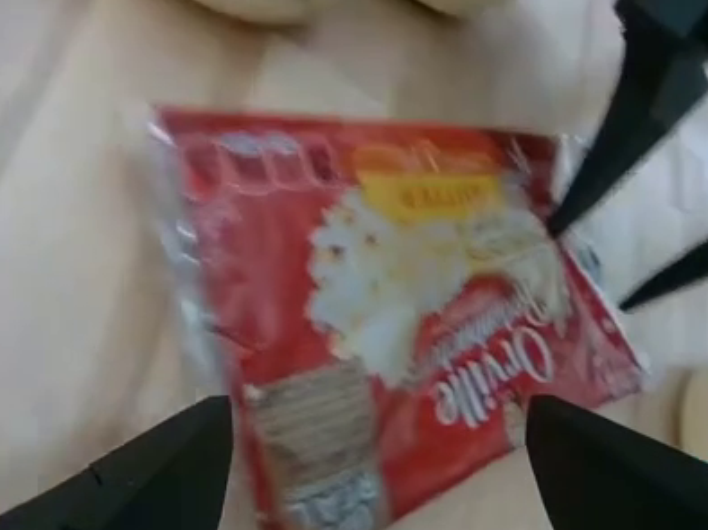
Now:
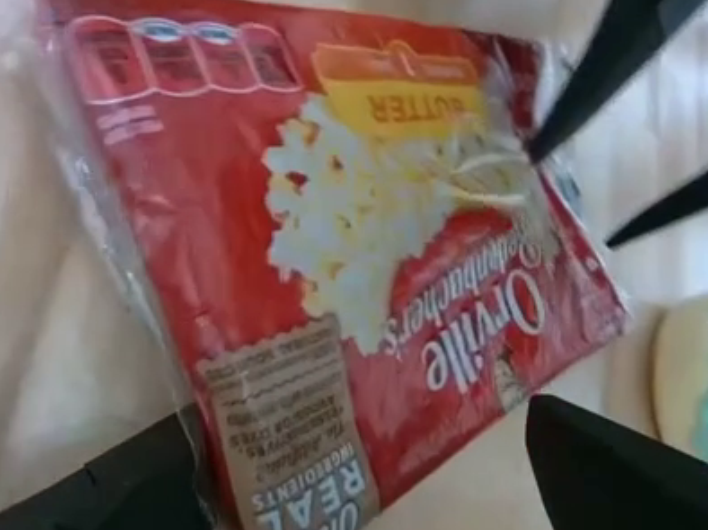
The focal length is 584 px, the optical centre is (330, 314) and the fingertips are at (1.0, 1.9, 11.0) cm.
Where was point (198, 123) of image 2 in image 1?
[264, 213]
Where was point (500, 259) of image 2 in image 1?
[510, 317]
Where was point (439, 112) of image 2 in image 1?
[459, 197]
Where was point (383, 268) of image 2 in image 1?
[406, 321]
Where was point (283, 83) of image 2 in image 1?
[331, 181]
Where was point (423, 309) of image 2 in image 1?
[437, 356]
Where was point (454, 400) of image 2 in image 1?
[463, 433]
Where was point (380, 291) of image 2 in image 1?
[403, 339]
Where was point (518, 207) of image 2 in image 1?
[532, 274]
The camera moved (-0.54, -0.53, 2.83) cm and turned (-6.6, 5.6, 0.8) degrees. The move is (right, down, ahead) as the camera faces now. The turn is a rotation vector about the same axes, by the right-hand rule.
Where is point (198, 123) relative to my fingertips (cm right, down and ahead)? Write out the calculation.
In image 1: (264, 213)
Lens distortion: small
Without the rotation = (264, 213) rotated by (6.6, -5.6, -0.8) degrees = (201, 141)
Shift in y = 141 − 123 = 18 px
Pixels from centre = 141 − 314 = -173 px
Depth = (focal length × move down − pixels from centre × move ahead) / shift = (584 × (-0.53) − (-173) × 2.83) / 18 = (-309.52 − (-489.59)) / 18 = 180.07 / 18 = 10.0 cm
Right of the camera = (x − centre x) × depth / focal length = (198 − 330) × 10.0 / 584 = -2.3 cm
Down from the camera = (y − centre y) × depth / focal length = (123 − 314) × 10.0 / 584 = -3.3 cm
From the fingertips = (right, down, depth) − fingertips = (-2.3, -3.3, 10.0) − (1.0, 1.9, 11.0) = (-3.3, -5.2, -1.0) cm
Between the fingers? no
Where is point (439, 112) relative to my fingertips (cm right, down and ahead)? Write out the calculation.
In image 1: (459, 197)
Lens distortion: small
Without the rotation = (459, 197) rotated by (6.6, -5.6, -0.8) degrees = (401, 126)
Shift in x = 401 − 439 = -38 px
Pixels from centre = 401 − 330 = 71 px
Depth = (focal length × move right − pixels from centre × move ahead) / shift = (584 × (-0.54) − 71 × 2.83) / (-38) = (-315.36 − 200.93) / (-38) = -516.29 / (-38) = 13.6 cm
Right of the camera = (x − centre x) × depth / focal length = (439 − 330) × 13.6 / 584 = 2.5 cm
Down from the camera = (y − centre y) × depth / focal length = (112 − 314) × 13.6 / 584 = -4.7 cm
From the fingertips = (right, down, depth) − fingertips = (2.5, -4.7, 13.6) − (1.0, 1.9, 11.0) = (1.5, -6.6, 2.6) cm
Between the fingers? no
